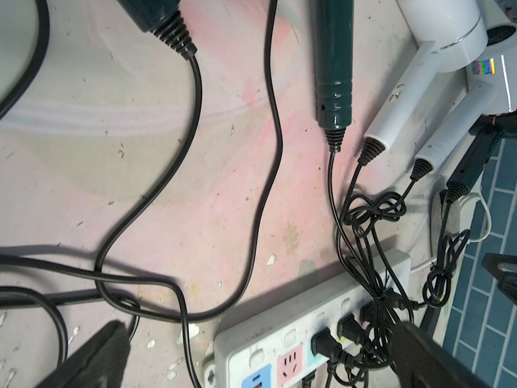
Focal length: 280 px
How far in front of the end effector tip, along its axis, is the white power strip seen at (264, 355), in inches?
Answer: 3.8 in forward.
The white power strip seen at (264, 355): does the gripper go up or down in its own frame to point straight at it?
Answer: Down.
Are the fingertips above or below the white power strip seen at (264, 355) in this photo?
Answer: Above.
